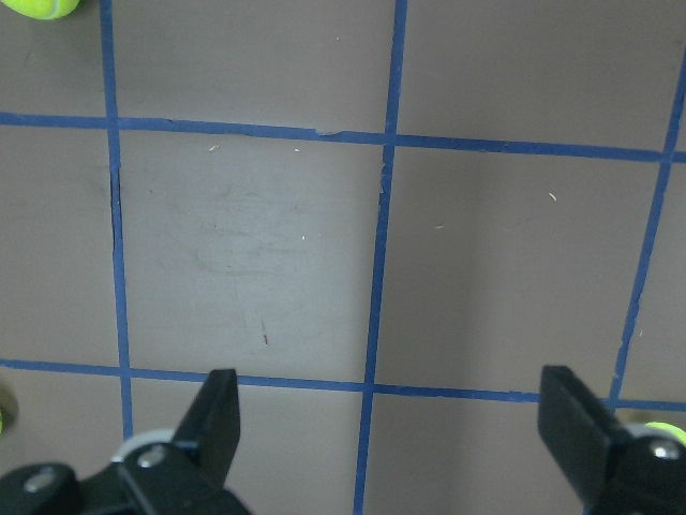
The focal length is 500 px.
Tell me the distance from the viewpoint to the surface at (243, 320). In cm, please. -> 47.6 centimeters.
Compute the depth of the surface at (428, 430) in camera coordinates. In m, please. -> 0.504 meters.
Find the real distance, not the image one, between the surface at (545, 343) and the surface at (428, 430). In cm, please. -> 14.4 centimeters.
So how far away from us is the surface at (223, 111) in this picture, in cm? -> 42.7 centimeters.
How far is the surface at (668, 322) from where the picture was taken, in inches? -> 18.5 inches.
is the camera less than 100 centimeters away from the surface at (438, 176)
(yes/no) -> Yes.
